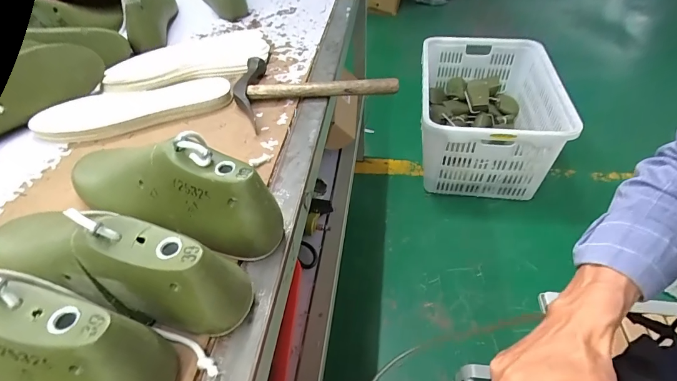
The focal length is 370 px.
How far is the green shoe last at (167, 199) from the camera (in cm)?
34.8
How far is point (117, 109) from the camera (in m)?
0.505
